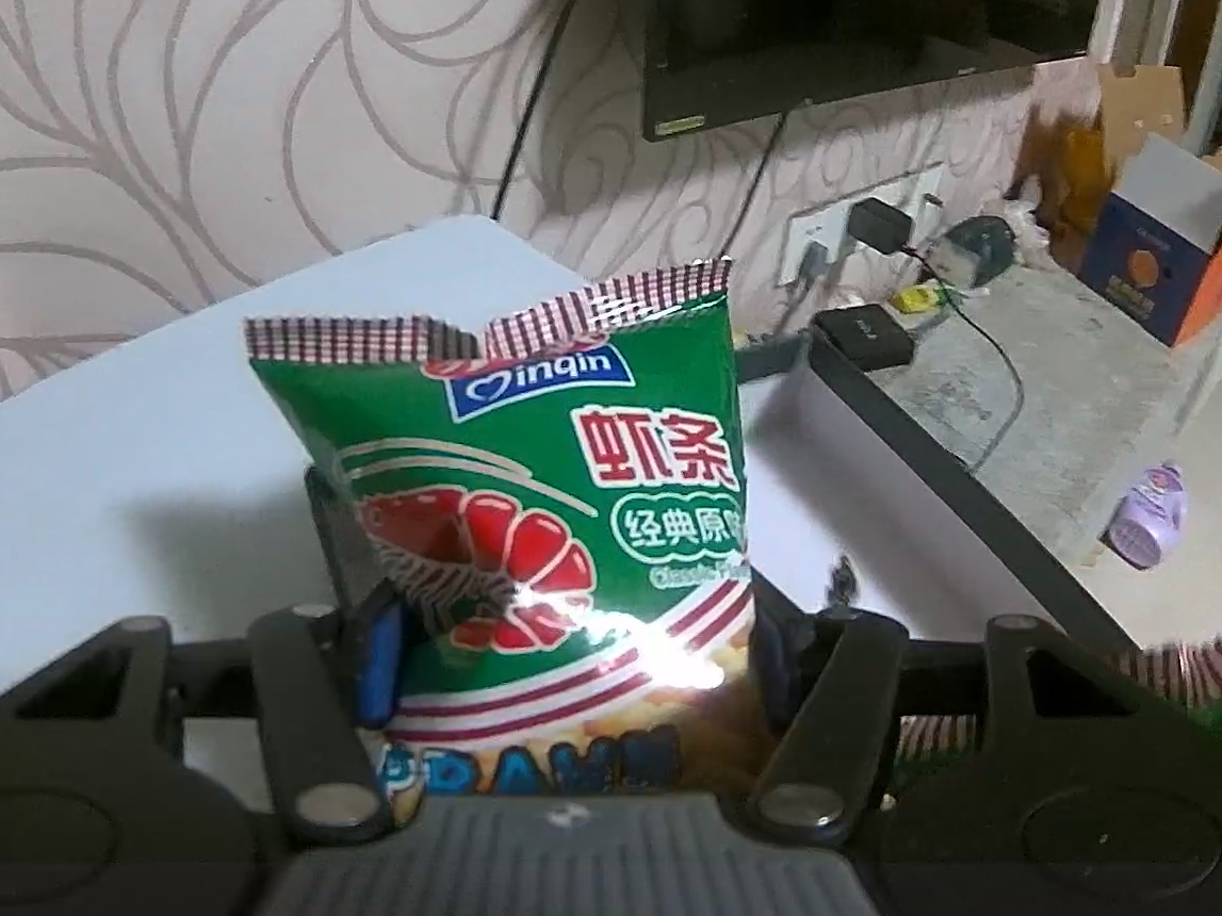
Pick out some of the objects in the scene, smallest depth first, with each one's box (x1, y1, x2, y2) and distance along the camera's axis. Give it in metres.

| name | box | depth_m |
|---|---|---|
| brown cardboard box | [1098, 66, 1187, 175] | 0.995 |
| purple plastic bottle | [1106, 462, 1188, 570] | 1.213 |

